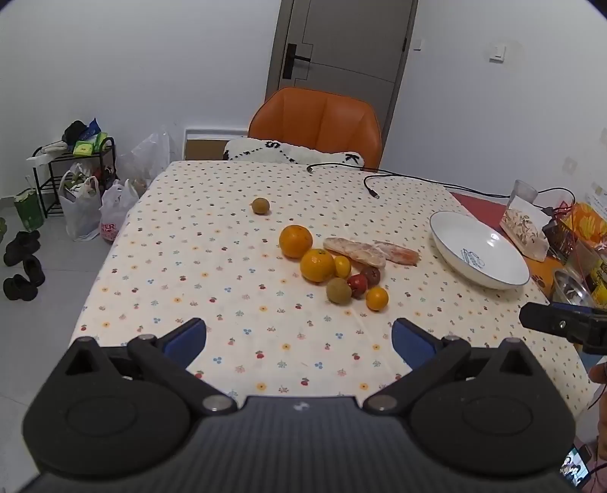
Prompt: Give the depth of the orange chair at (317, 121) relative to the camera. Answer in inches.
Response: Roughly 38.3 in from the viewpoint.

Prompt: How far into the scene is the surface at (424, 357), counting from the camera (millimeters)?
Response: That's 102 mm.

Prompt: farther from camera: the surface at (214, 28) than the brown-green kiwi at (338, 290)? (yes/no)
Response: Yes.

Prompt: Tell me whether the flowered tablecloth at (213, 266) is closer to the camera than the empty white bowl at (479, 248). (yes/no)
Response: Yes.

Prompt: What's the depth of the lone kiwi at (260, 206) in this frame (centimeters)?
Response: Looks like 42.1 cm.

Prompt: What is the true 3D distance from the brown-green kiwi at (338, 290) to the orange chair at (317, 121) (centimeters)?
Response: Straight line: 85.9 cm.

